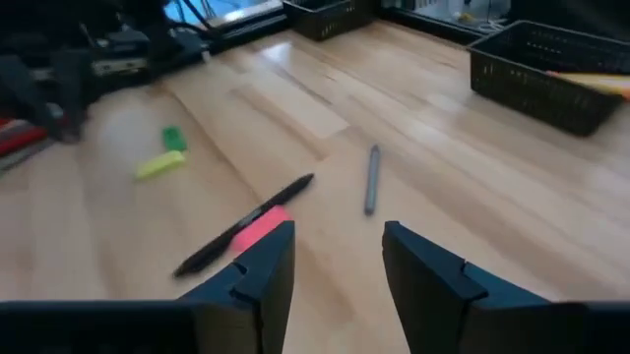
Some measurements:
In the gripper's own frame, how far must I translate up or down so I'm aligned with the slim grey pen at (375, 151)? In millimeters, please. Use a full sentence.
In the tool frame, the vertical correction needed to align with the slim grey pen at (375, 151) is 31 millimeters down.

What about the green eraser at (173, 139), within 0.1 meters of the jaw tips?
No

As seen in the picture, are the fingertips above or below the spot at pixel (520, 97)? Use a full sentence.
In the picture, the fingertips are below the spot at pixel (520, 97).

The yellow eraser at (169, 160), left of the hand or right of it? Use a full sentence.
In this image, the yellow eraser at (169, 160) sits on the gripper's left.

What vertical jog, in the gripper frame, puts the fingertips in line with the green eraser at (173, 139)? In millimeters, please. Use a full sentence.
The TCP, moving up or down in gripper coordinates to center on the green eraser at (173, 139), needs to go 28 millimeters down.

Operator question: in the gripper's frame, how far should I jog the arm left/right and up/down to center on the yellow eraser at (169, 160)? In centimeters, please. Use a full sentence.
To center the yellow eraser at (169, 160) on the tool axis, the gripper moves 16.2 centimeters left and 4.3 centimeters down.

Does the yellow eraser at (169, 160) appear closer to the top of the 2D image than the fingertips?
Yes.

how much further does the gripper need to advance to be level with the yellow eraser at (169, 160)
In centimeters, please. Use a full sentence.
Projected onto the approach axis, the distance from the fingertips to the yellow eraser at (169, 160) comes to 22.6 centimeters.

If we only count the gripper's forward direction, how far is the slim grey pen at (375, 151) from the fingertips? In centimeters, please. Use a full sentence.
The approach depth from the fingertips to the slim grey pen at (375, 151) is about 21.5 centimeters.

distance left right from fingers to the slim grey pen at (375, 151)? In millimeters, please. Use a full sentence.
The side-to-side move that centers the gripper on the slim grey pen at (375, 151) is 52 millimeters right.

